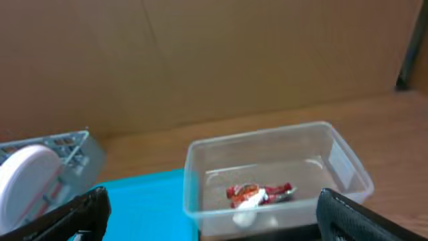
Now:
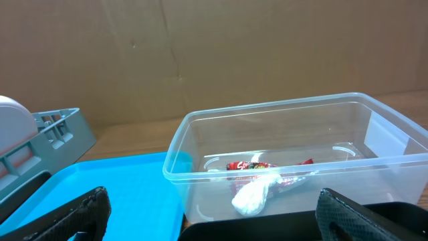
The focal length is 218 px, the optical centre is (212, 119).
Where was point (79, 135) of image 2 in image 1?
[93, 156]
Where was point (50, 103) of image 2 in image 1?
[55, 121]
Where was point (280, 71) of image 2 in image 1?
[264, 85]
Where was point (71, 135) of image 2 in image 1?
[87, 158]
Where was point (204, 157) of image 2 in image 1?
[206, 173]
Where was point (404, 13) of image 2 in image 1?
[368, 35]
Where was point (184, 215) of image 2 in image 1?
[198, 229]
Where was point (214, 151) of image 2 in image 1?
[213, 167]
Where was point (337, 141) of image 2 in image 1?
[309, 154]
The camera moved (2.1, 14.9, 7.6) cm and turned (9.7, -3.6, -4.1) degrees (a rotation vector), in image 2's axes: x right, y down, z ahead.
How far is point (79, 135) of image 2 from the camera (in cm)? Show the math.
Match in image 1: (93, 156)
Lens distortion: small
Without the rotation = (93, 156) rotated by (-9.7, 3.6, 4.1) degrees = (102, 185)
Disparity in y = 185 − 135 = 50 px
Pixels from centre = 185 − 119 = 66 px
Depth = (focal length × move down − pixels from centre × move ahead) / disparity = (218 × 14.9 − 66 × 7.6) / 50 = (3248.2 − 501.6) / 50 = 2746.6 / 50 = 54.9 cm
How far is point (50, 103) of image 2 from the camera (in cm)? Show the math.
Match in image 1: (55, 121)
Lens distortion: small
Without the rotation = (55, 121) rotated by (-9.7, 3.6, 4.1) degrees = (72, 147)
Disparity in y = 147 − 103 = 44 px
Pixels from centre = 147 − 119 = 28 px
Depth = (focal length × move down − pixels from centre × move ahead) / disparity = (218 × 14.9 − 28 × 7.6) / 44 = (3248.2 − 212.8) / 44 = 3035.4 / 44 = 69.0 cm
